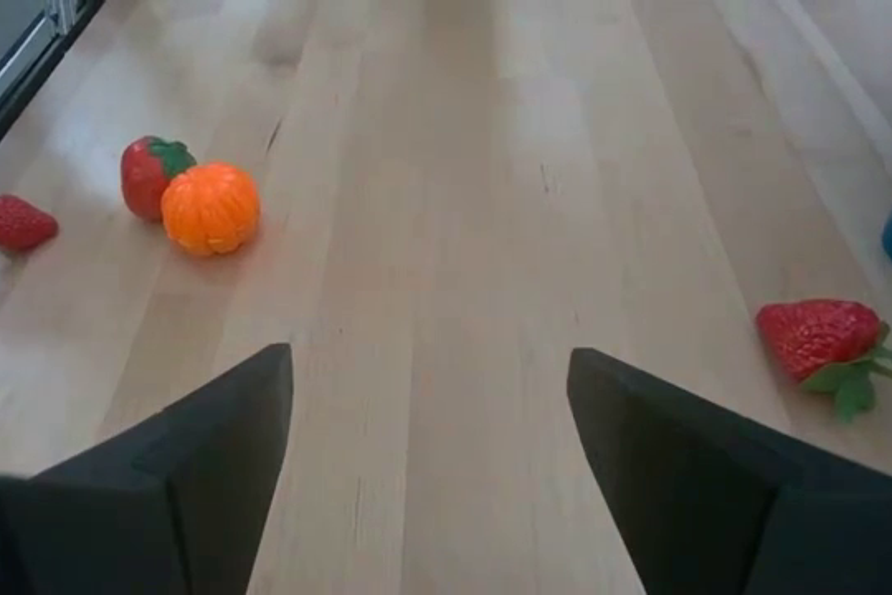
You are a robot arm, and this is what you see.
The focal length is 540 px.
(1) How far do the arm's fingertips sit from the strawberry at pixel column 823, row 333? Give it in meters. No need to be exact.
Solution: 0.17
